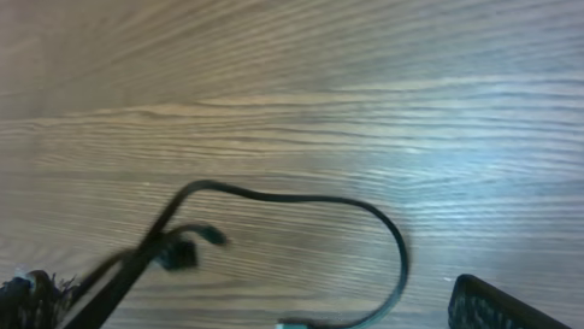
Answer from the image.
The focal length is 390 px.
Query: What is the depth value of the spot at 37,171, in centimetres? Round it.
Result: The depth is 47 centimetres.
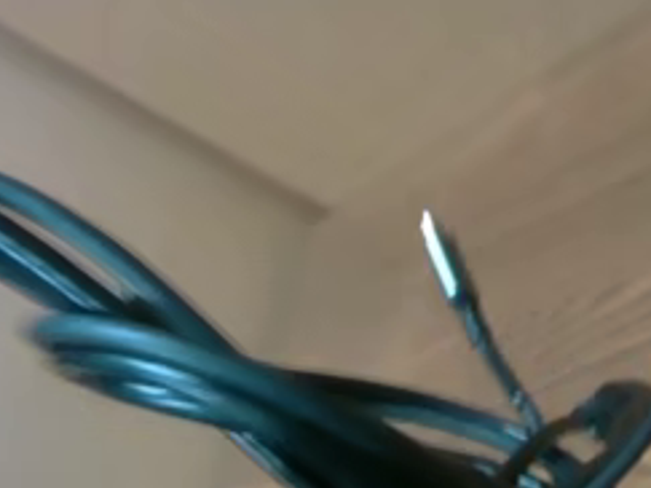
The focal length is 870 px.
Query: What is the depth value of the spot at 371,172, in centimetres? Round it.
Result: The depth is 106 centimetres.
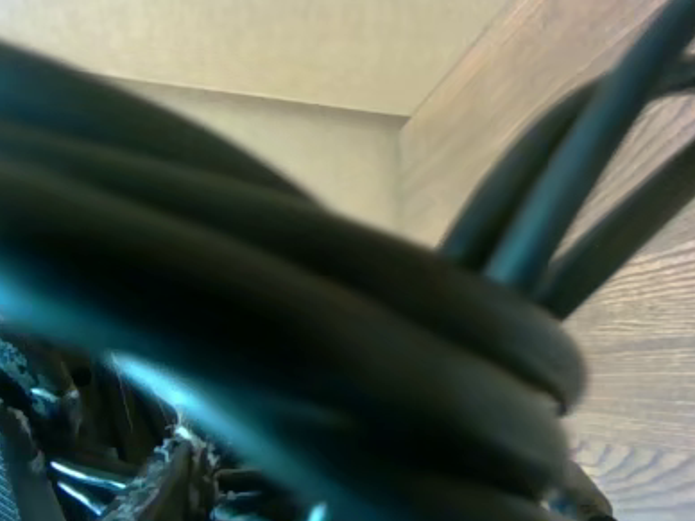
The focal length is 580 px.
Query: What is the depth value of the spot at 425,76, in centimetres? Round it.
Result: The depth is 94 centimetres.
